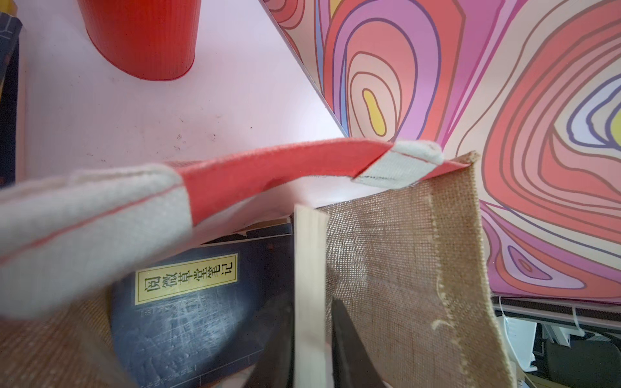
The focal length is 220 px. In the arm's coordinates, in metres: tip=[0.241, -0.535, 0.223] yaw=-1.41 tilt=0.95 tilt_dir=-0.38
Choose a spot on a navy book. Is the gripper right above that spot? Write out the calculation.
Navy book: pixel (195, 319)
Going straight down, the gripper lands at: (311, 313)
Error right in the image: about -0.011 m
Error up in the image: about -0.036 m
Image right, in the arm's axes = (cos(yaw), sin(yaw)) = (cos(-1.41), sin(-1.41)) = (0.160, -0.987)
Image up, in the arm's axes = (-sin(yaw), cos(yaw)) = (0.987, 0.160)
Move = error right * image right + error up * image up = -0.011 * (0.160, -0.987) + (-0.036) * (0.987, 0.160) = (-0.037, 0.005) m
Goal = tip + move = (0.241, -0.535) + (-0.037, 0.005) = (0.204, -0.530) m
Distance to move = sqrt((-0.037)^2 + 0.005^2) = 0.037 m
Lined up (within 0.02 m)? 0.037 >= 0.02, so no
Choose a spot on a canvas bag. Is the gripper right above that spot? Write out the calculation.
Canvas bag: pixel (91, 222)
Going straight down, the gripper lands at: (311, 313)
Error right in the image: about -0.075 m
Error up in the image: about 0.029 m
Image right, in the arm's axes = (cos(yaw), sin(yaw)) = (cos(-1.41), sin(-1.41)) = (0.160, -0.987)
Image up, in the arm's axes = (-sin(yaw), cos(yaw)) = (0.987, 0.160)
Move = error right * image right + error up * image up = -0.075 * (0.160, -0.987) + 0.029 * (0.987, 0.160) = (0.017, 0.079) m
Goal = tip + move = (0.241, -0.535) + (0.017, 0.079) = (0.258, -0.456) m
Distance to move = sqrt(0.017^2 + 0.079^2) = 0.081 m
Lined up (within 0.02 m)? 0.081 >= 0.02, so no
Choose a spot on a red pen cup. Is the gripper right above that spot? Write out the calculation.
Red pen cup: pixel (141, 33)
Going straight down, the gripper lands at: (311, 313)
Error right in the image: about -0.104 m
Error up in the image: about 0.221 m
Image right, in the arm's axes = (cos(yaw), sin(yaw)) = (cos(-1.41), sin(-1.41)) = (0.160, -0.987)
Image up, in the arm's axes = (-sin(yaw), cos(yaw)) = (0.987, 0.160)
Move = error right * image right + error up * image up = -0.104 * (0.160, -0.987) + 0.221 * (0.987, 0.160) = (0.201, 0.138) m
Goal = tip + move = (0.241, -0.535) + (0.201, 0.138) = (0.442, -0.397) m
Distance to move = sqrt(0.201^2 + 0.138^2) = 0.244 m
Lined up (within 0.02 m)? 0.244 >= 0.02, so no
